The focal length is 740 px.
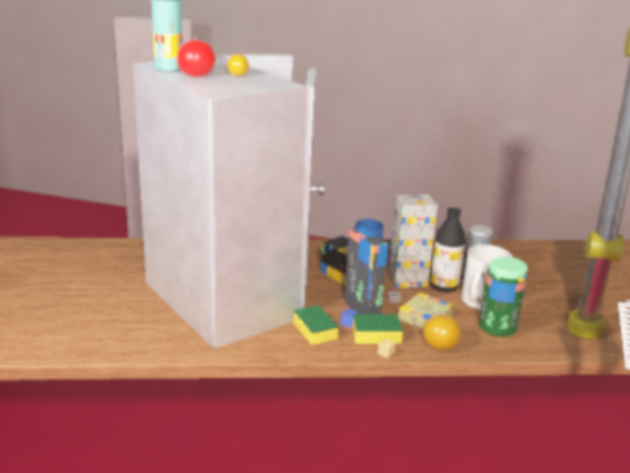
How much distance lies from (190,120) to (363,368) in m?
0.56

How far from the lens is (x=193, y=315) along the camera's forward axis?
1.46 meters

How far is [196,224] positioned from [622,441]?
6.624ft

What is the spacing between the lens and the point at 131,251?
1.77 metres

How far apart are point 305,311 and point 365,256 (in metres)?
0.17

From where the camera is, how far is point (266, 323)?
1470mm

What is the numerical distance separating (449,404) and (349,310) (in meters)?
1.46

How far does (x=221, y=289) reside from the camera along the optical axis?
1.37 metres

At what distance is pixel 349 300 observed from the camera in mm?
1570

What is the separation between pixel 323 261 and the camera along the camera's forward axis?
170.2 centimetres

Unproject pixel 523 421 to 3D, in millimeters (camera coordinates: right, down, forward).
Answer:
(771, 686, 2751)

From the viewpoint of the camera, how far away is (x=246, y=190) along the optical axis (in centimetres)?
132.0

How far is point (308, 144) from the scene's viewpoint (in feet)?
4.49

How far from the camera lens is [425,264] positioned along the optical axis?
1652 millimetres

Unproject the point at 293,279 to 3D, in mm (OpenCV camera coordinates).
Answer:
(-43, 86, 1472)

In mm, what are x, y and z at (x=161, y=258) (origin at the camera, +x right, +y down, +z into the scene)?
(-322, 46, 1531)
